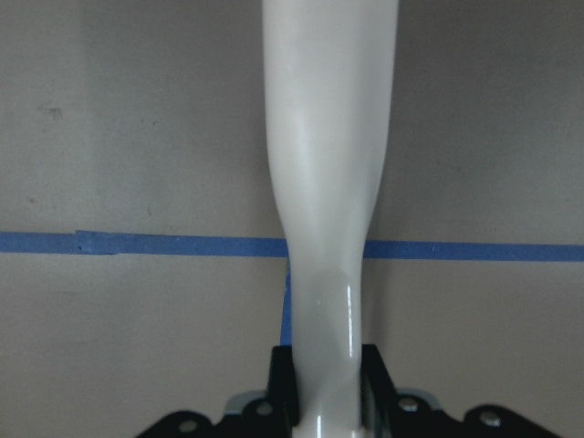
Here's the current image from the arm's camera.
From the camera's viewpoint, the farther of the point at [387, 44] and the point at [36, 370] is the point at [36, 370].
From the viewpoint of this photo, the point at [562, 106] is 20.4cm away.
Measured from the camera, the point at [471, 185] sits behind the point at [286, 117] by 8.5cm.
